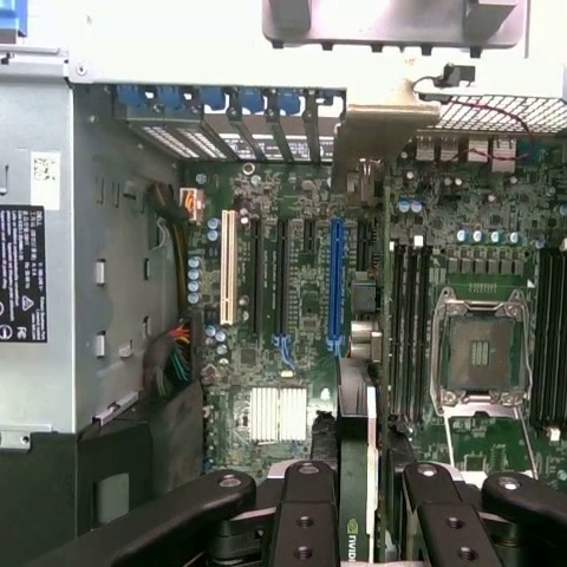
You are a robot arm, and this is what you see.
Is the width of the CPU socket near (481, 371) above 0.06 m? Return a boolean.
true
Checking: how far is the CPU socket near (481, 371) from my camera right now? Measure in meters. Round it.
0.37 m
